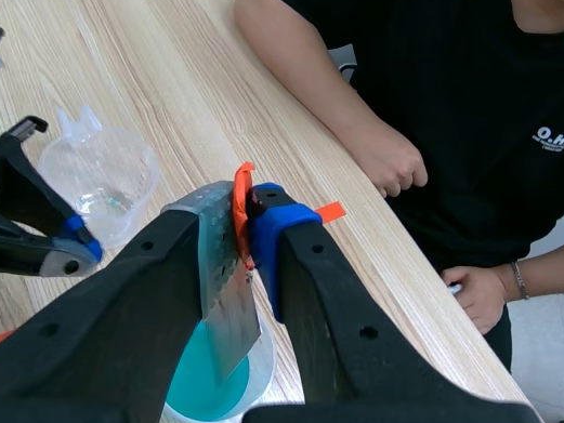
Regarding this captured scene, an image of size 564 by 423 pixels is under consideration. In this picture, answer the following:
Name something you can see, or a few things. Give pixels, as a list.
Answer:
- plate (226,296)

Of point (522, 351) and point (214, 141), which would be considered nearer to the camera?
point (214, 141)

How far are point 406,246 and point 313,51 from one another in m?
0.284

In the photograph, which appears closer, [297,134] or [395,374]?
[395,374]

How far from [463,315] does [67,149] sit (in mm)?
460

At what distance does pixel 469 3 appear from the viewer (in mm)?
485

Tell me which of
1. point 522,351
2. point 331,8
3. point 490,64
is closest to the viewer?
point 490,64

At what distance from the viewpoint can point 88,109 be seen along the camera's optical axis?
1.282 feet

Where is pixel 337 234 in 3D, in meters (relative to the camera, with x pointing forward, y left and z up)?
(0.498, -0.065, -0.026)

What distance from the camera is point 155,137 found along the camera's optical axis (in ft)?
1.604

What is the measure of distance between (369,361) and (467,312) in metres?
0.634

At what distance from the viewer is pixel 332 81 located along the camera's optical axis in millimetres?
558

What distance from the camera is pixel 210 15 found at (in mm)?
625

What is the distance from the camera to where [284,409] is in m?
0.047

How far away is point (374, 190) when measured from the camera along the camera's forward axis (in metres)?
0.548

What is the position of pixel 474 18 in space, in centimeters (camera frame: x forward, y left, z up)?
(48.7, -23.0, 23.0)

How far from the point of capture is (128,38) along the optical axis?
1.810 feet

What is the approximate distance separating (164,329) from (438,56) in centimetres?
53.9
